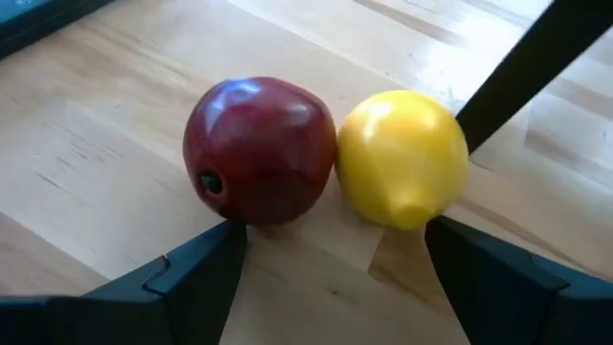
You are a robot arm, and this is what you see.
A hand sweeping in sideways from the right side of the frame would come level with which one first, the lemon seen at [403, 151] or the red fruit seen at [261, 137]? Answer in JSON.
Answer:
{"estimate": "the lemon"}
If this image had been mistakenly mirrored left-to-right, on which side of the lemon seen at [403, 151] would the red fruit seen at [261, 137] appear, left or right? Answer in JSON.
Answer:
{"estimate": "right"}
